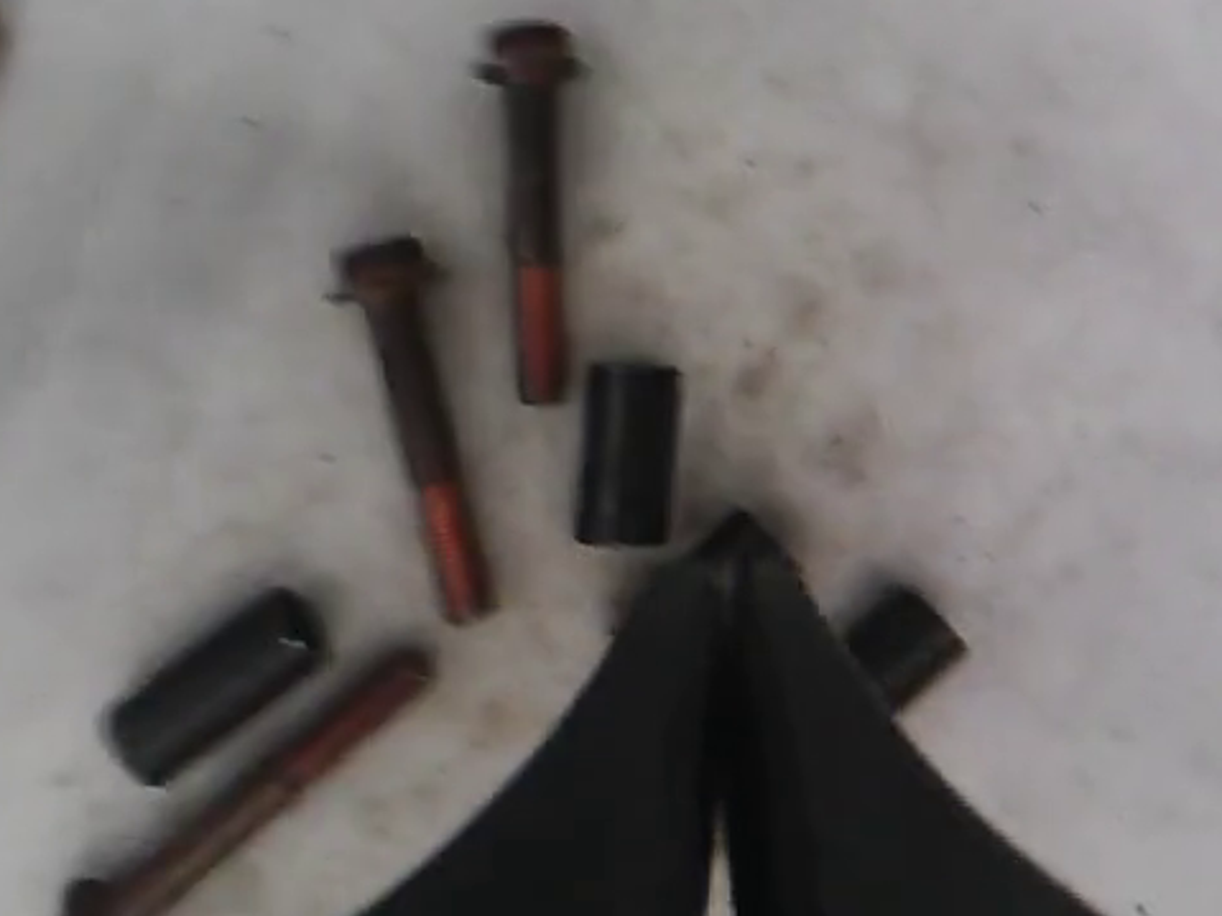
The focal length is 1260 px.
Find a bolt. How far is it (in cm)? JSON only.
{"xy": [534, 62], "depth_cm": 23.2}
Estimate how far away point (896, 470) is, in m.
0.245
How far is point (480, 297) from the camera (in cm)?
24.0
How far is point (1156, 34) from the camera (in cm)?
25.9
